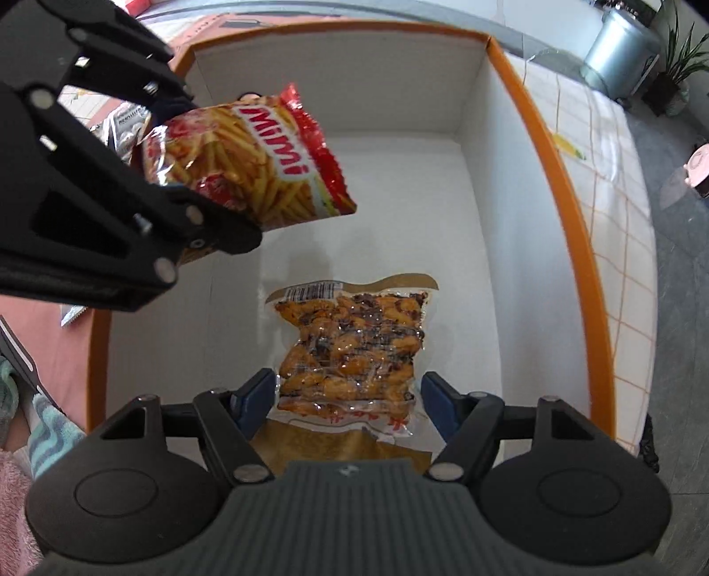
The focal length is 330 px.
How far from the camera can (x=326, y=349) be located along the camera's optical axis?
13.4cm

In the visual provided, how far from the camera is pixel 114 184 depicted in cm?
6.5

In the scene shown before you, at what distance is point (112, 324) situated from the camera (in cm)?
12.1

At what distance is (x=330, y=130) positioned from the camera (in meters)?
0.25

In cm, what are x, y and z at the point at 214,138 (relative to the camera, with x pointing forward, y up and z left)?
(10.6, 5.9, 5.1)

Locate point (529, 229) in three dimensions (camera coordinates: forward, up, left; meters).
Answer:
(0.164, 0.038, -0.100)

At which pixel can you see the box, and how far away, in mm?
(553,177), 133 mm

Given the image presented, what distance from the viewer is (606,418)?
3.86 inches

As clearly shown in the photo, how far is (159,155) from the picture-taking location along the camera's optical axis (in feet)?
0.33

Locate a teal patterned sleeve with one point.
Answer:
(48, 425)

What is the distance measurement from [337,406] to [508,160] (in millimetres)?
174

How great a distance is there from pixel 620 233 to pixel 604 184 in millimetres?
56

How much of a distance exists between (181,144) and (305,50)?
14.0 cm

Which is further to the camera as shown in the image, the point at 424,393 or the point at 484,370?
the point at 484,370

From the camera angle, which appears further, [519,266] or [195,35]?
[195,35]

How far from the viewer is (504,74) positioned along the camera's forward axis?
0.511 feet

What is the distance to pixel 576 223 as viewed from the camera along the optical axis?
0.12m

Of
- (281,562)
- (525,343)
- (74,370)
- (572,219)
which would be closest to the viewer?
(281,562)

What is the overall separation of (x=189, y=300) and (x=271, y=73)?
0.17 m
